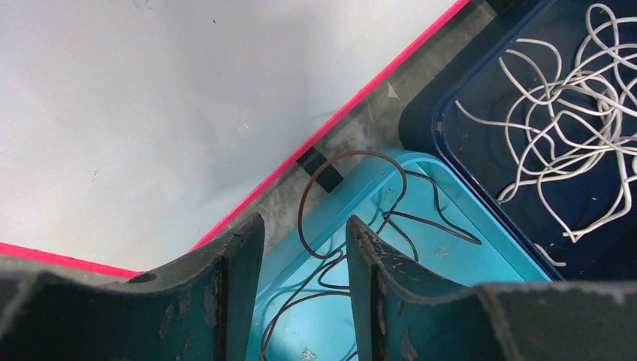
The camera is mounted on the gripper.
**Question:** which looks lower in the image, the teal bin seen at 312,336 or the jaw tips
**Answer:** the teal bin seen at 312,336

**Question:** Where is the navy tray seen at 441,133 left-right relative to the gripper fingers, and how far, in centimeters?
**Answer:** 6.6 to the right

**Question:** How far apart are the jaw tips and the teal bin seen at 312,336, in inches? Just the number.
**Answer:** 4.9

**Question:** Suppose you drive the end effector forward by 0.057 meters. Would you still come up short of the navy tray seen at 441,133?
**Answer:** no

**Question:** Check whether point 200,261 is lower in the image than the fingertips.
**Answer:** yes

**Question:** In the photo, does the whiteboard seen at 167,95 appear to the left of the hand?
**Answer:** yes

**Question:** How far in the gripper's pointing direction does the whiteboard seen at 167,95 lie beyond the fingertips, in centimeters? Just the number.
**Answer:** 2.8

